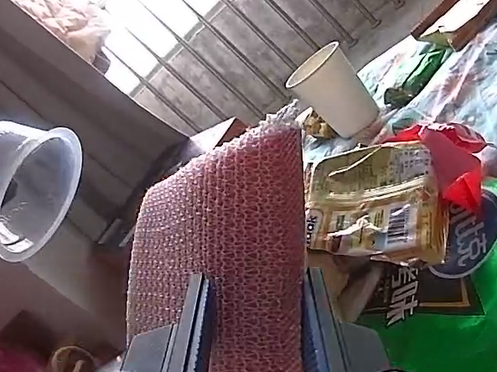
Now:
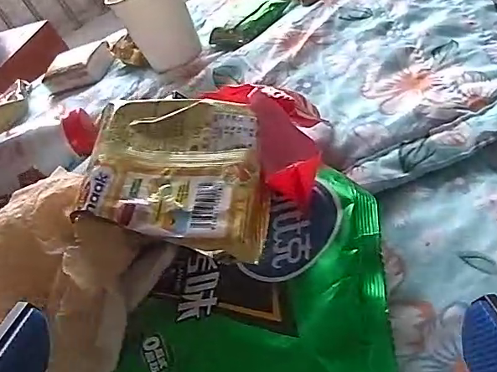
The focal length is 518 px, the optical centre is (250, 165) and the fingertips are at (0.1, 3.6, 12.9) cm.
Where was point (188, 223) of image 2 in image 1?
[386, 241]
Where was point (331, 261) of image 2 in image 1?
out of view
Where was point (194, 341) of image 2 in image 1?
[402, 338]
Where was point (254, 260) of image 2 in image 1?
[441, 260]
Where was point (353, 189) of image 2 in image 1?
out of view
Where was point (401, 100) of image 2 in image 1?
out of view
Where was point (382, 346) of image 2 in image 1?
out of view
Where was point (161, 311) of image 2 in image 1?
[374, 322]
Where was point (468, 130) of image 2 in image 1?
out of view
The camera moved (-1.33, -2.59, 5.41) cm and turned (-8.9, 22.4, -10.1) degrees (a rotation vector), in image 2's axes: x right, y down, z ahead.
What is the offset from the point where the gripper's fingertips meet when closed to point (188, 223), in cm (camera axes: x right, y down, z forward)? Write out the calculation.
In image 1: (386, 241)
Lens distortion: small
With the camera's turn undone = (386, 241) rotated by (8.9, -22.4, 10.1) degrees = (172, 163)
Parallax in y = 163 - 223 = -60 px
Pixels from centre = 163 - 165 = -2 px
Depth = (focal length * move down - pixels from centre * move ahead) / parallax = (518 * (-2.59) - (-2) * 5.41) / (-60) = (-1341.62 - (-10.82)) / (-60) = -1330.8 / (-60) = 22.2 cm
Right of the camera = (x - centre x) * depth / focal length = (188 - 250) * 22.2 / 518 = -2.7 cm
Down from the camera = (y - centre y) * depth / focal length = (223 - 165) * 22.2 / 518 = 2.5 cm
From the fingertips = (right, down, depth) - fingertips = (-2.7, 2.5, 22.2) - (0.1, 3.6, 12.9) = (-2.8, -1.1, 9.3) cm
Would the fingertips close on that exact spot? no
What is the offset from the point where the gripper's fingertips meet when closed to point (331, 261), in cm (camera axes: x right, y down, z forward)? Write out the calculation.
In image 1: out of view, so can't triangulate
Estimated depth ~ 21.9 cm
Right of the camera ~ 3.5 cm
Down from the camera ~ 4.2 cm
From the fingertips = (right, down, depth) - fingertips = (3.5, 4.2, 21.9) - (0.1, 3.6, 12.9) = (3.4, 0.6, 9.0) cm
Would the fingertips close on that exact spot? no
